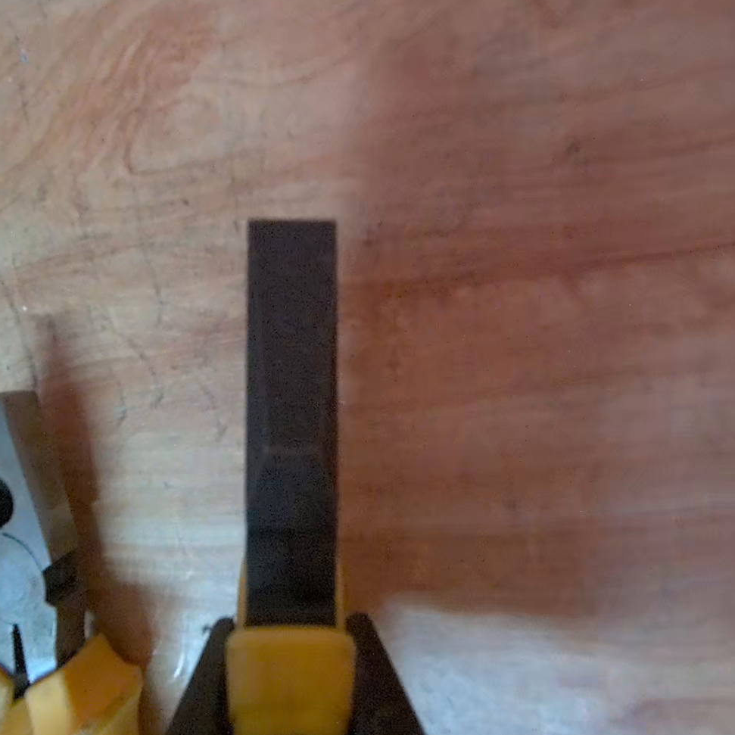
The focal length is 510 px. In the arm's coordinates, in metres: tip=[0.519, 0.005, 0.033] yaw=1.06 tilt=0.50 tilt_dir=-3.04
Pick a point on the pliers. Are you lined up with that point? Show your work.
Pliers: pixel (42, 694)
Where the gripper would land: (296, 645)
Gap right in the image ~ -0.060 m
Gap up in the image ~ -0.022 m
Image right, in the arm's axes = (cos(yaw), sin(yaw)) = (cos(1.06), sin(1.06)) = (0.489, 0.872)
Image up, in the arm's axes = (-sin(yaw), cos(yaw)) = (-0.872, 0.489)
Move = gap right * image right + gap up * image up = -0.060 * (0.489, 0.872) + (-0.022) * (-0.872, 0.489) = (-0.010, -0.063) m
New position = tip + move = (0.519, 0.005) + (-0.010, -0.063) = (0.509, -0.058) m
Distance to move = sqrt((-0.010)**2 + (-0.063)**2) = 0.064 m
Lined up (within 0.02 m)? 0.064 >= 0.02, so no
